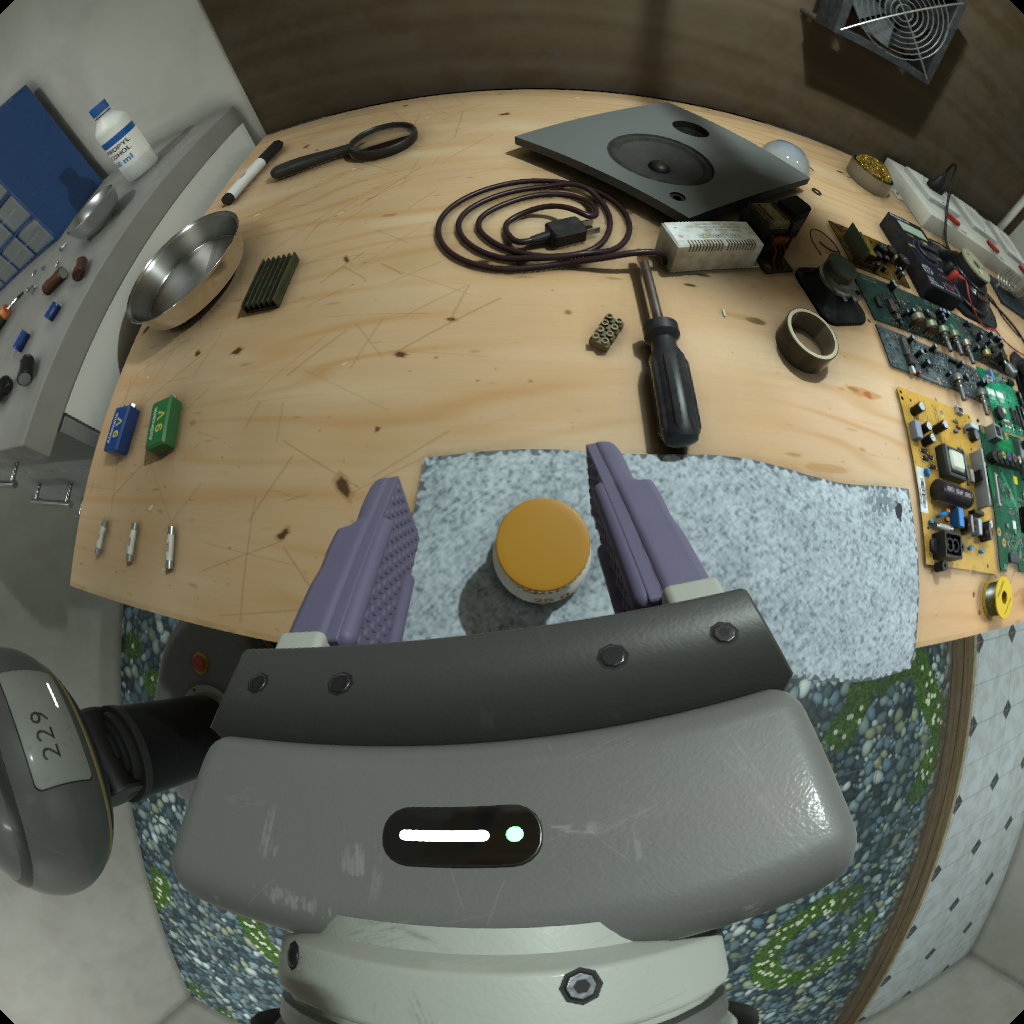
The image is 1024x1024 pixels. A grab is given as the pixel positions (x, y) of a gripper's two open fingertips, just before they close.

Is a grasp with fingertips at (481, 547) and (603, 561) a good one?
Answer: Yes

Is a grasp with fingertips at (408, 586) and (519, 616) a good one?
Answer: No

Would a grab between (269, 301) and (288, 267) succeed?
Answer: No

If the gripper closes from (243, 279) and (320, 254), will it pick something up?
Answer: Yes

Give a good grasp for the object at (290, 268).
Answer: [[237, 299], [311, 268]]

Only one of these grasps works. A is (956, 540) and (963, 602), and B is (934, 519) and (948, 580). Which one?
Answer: B

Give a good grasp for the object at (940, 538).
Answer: [[938, 518], [948, 582]]

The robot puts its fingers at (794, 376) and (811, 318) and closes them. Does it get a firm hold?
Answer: Yes

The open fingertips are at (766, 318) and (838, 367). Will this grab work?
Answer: Yes

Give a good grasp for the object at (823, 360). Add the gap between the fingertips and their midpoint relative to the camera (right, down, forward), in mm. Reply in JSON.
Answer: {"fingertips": [[770, 314], [834, 376]], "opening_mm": 69, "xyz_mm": [224, -128, 261]}

